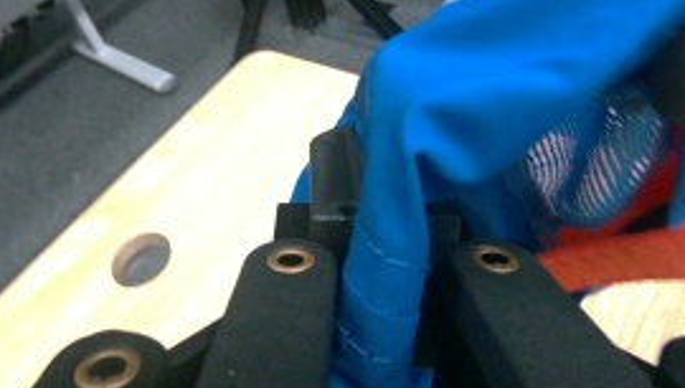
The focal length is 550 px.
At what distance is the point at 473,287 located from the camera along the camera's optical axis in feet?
0.23

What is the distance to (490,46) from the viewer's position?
0.07 meters

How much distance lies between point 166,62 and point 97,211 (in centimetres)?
130.8

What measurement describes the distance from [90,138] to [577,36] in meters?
1.61

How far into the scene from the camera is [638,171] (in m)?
0.10

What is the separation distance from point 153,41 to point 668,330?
5.641 feet

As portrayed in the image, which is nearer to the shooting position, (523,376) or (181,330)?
(523,376)

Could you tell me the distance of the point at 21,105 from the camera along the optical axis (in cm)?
165.2

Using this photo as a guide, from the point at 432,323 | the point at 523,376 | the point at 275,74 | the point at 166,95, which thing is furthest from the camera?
the point at 166,95

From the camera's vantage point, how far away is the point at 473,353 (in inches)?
2.80

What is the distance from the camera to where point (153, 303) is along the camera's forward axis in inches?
15.88

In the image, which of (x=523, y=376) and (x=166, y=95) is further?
(x=166, y=95)

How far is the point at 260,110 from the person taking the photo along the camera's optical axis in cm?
51.3

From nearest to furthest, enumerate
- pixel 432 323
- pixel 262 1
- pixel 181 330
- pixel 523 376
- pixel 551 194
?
pixel 523 376
pixel 432 323
pixel 551 194
pixel 181 330
pixel 262 1

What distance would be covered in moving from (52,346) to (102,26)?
68.54 inches

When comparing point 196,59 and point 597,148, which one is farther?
point 196,59

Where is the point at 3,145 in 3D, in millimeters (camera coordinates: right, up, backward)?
(-988, 140, -1537)

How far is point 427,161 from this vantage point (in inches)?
2.77

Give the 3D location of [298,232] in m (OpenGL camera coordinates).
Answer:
(-0.008, -0.006, -0.094)

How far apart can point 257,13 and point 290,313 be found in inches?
58.40

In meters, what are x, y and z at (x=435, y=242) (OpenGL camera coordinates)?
(0.013, -0.007, -0.082)

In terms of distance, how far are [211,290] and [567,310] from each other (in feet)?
1.18

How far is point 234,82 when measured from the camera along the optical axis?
1.785 ft
